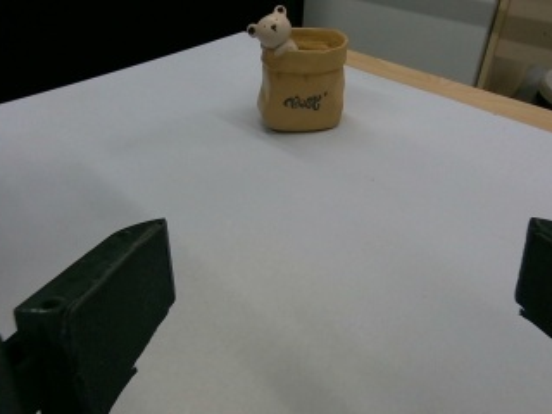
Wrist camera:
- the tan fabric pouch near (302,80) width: 7.2 centimetres.
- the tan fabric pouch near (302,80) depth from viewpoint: 31.9 centimetres.
